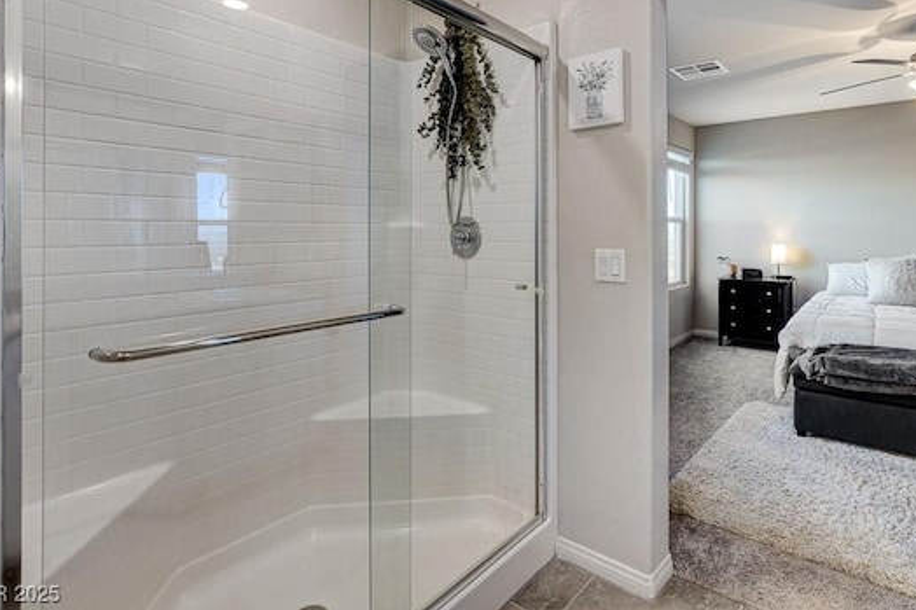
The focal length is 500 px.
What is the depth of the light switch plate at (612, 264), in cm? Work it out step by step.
Edges: (610, 248), (610, 283)
Real size ≈ 12.3 cm
Size in pixels = 283 − 248 = 35 px
Depth = focal length × real size ÷ size in pixels = 500 × 12.3 ÷ 35 = 175.7 cm
